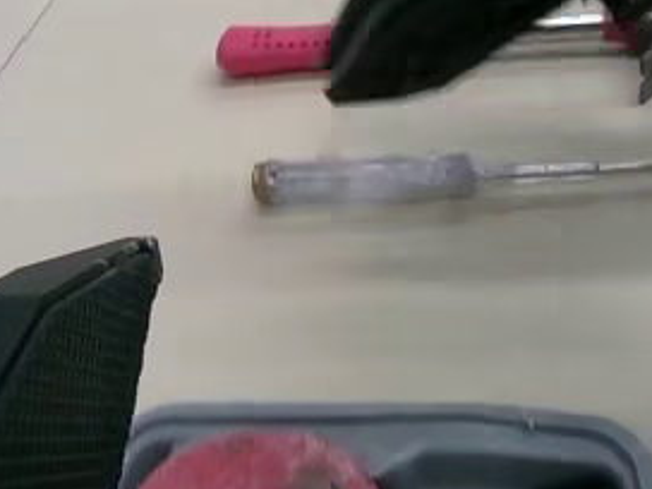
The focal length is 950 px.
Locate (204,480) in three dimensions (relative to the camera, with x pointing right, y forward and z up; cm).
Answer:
(-2.6, 20.9, -5.0)

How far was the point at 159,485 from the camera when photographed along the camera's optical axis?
0.210 m

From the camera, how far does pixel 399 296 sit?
0.896 ft

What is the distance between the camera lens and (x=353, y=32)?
0.823 ft

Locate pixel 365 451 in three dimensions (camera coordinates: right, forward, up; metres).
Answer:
(0.009, 0.215, -0.046)

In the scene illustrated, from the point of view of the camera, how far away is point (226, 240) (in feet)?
0.995

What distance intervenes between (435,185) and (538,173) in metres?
0.034

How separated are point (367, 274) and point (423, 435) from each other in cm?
7.4

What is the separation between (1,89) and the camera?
40.3cm

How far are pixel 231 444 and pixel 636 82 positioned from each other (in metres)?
0.205

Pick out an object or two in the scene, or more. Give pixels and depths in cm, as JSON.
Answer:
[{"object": "pink-handled hammer", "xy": [267, 51], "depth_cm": 37.4}]

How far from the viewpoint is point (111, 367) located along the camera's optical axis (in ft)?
0.300

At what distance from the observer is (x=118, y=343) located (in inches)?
3.71

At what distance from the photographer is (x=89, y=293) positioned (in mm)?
86

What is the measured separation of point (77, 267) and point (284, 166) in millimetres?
221
